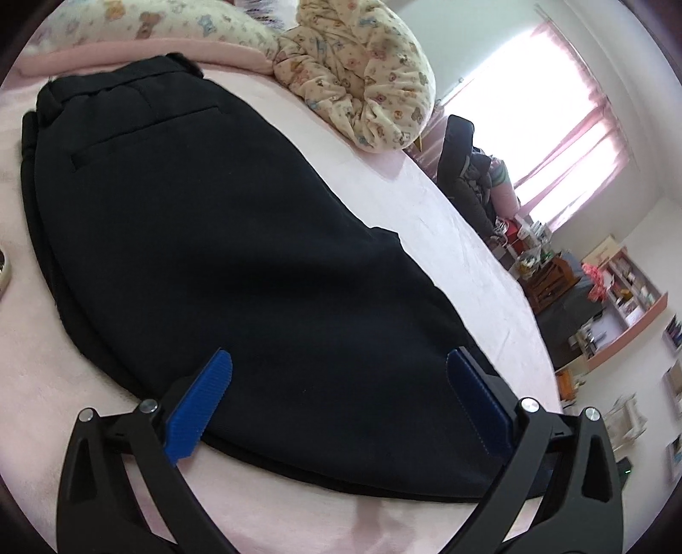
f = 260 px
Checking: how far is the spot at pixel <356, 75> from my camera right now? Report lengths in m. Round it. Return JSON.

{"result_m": 0.50}

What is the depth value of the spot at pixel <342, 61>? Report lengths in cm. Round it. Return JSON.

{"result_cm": 48}

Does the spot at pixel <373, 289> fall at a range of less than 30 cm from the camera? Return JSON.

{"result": true}

